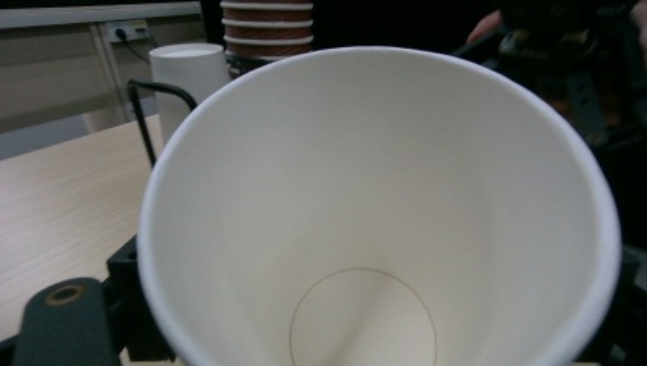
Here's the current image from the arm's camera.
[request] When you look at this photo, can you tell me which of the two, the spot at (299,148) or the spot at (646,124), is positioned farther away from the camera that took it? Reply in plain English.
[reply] It would be the spot at (646,124).
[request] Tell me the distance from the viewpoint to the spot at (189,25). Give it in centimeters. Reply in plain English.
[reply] That's 157.8 cm.
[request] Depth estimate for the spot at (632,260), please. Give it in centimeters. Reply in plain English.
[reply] Maybe 6.2 cm.
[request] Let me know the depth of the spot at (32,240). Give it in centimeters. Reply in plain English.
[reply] It's 27.9 cm away.
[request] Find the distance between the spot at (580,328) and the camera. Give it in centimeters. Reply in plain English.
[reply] I'd estimate 4.6 cm.
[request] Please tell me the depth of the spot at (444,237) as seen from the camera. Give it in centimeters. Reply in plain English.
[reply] Around 11.0 cm.
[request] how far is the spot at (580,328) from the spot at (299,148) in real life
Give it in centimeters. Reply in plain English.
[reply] That's roughly 8.3 cm.
